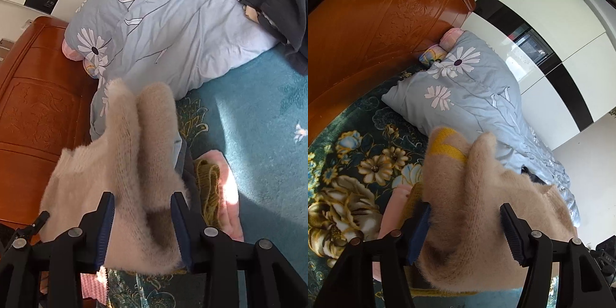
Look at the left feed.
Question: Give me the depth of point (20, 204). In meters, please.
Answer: 0.525 m

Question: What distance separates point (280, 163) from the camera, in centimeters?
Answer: 27.7 cm

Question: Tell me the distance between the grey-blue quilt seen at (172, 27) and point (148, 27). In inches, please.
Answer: 4.1 in

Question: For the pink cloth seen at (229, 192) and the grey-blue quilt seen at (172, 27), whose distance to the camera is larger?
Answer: The grey-blue quilt

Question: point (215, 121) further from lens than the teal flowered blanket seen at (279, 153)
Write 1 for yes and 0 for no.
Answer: 1

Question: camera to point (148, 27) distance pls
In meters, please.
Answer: 0.529 m

